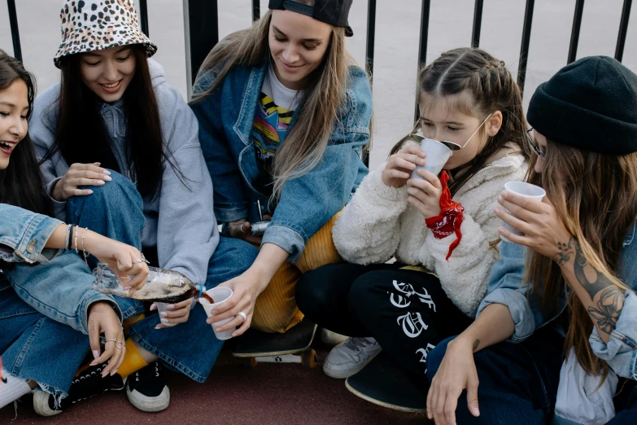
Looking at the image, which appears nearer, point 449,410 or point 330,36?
point 449,410

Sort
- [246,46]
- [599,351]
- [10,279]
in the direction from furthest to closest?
[246,46] > [10,279] > [599,351]

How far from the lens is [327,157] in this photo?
2359 mm

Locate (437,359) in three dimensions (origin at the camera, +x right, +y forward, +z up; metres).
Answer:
(0.34, 1.77, -0.42)

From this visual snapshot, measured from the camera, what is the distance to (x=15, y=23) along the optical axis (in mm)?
2559

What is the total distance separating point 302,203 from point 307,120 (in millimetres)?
325

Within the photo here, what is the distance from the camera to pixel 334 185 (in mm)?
2361

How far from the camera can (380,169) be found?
7.22 ft

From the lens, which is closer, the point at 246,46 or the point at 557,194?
the point at 557,194

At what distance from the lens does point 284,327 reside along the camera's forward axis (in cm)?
238

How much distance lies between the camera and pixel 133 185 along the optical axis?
219 cm

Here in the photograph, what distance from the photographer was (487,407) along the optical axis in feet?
5.49

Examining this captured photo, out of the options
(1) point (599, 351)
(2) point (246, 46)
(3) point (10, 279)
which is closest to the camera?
(1) point (599, 351)

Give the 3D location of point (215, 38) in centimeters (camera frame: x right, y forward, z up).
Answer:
(-45, 274, 76)

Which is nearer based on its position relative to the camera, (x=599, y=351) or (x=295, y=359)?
(x=599, y=351)

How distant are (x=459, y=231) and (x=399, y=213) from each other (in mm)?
259

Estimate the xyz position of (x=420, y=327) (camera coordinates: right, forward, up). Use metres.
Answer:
(0.32, 1.95, -0.36)

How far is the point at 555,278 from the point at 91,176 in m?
1.50

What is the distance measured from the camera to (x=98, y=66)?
220 cm

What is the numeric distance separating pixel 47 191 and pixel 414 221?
128 cm

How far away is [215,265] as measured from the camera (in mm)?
2279

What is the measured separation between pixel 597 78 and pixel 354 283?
945 mm

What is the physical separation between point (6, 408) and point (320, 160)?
1.36 metres
